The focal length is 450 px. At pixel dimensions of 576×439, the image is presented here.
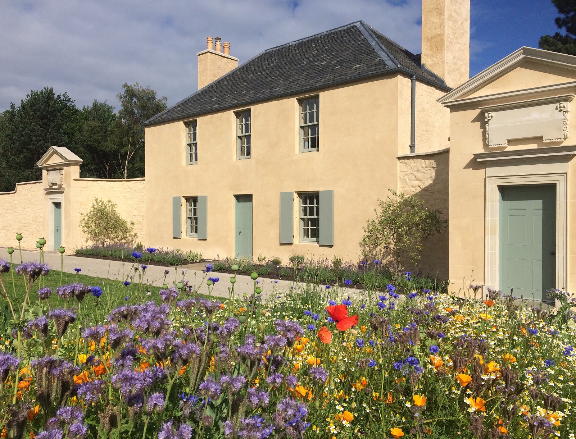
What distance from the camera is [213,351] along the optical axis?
2279 mm

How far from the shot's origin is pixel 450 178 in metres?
9.08

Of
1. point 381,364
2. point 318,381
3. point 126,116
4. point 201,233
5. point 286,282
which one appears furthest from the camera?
point 126,116

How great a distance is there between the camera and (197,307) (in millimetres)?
3260

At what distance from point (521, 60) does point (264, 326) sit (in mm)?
7335

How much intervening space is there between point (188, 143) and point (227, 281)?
309 inches

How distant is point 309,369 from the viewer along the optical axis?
228 centimetres

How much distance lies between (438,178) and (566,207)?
3.17m

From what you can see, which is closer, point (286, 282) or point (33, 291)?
point (33, 291)

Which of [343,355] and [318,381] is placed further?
[343,355]

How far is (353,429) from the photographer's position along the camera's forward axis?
2426mm

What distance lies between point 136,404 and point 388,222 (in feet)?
32.0

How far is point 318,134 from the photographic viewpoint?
12898 millimetres

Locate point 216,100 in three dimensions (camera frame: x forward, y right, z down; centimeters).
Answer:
(1599, -258, -426)

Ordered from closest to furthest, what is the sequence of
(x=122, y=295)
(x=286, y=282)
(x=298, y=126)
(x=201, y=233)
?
(x=122, y=295) → (x=286, y=282) → (x=298, y=126) → (x=201, y=233)

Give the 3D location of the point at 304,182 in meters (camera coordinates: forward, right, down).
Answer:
(12.91, 0.49, -1.06)

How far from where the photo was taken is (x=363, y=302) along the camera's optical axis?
4.87 metres

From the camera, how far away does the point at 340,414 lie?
2.32 meters

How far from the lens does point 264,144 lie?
13969 millimetres

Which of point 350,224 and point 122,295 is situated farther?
point 350,224

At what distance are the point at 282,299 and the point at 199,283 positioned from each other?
16.2 ft

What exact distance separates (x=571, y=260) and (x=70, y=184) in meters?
17.2

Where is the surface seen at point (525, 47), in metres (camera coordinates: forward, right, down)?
(7.92, 4.22, -3.06)
